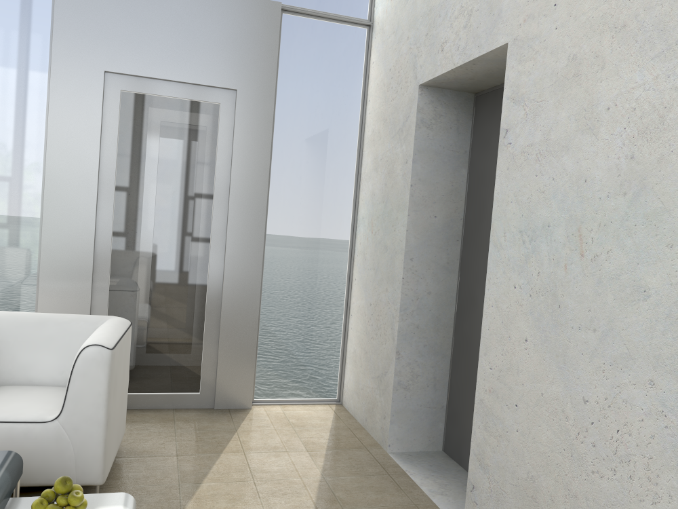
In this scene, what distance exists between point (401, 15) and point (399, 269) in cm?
157

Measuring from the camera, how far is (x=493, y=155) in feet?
10.6

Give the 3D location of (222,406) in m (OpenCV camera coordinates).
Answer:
(-0.77, 1.01, 4.00)

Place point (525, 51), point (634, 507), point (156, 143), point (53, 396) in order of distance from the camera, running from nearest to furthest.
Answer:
point (634, 507) → point (525, 51) → point (53, 396) → point (156, 143)

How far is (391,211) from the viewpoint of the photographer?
364cm

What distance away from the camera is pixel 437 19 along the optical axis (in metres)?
3.18

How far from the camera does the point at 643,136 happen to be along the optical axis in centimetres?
177

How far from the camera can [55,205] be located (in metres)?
3.63

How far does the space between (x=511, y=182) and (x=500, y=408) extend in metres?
0.90

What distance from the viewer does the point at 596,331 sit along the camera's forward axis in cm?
190

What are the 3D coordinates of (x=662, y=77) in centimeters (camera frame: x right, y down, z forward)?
(92, -50, 172)

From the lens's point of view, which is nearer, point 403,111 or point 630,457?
point 630,457

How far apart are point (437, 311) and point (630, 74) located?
75.3 inches

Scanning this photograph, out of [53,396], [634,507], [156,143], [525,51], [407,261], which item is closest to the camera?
[634,507]

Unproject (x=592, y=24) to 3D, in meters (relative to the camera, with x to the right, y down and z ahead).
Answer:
(0.85, -0.77, 2.01)

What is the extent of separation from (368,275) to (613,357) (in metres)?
2.23

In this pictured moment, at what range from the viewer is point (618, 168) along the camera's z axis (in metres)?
1.86

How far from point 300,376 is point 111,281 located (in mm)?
1428

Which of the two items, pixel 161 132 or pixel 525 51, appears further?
pixel 161 132

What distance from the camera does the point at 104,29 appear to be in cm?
363

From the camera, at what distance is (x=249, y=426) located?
12.2ft

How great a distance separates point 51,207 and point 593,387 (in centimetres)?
314

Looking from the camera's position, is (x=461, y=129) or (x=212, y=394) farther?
(x=212, y=394)
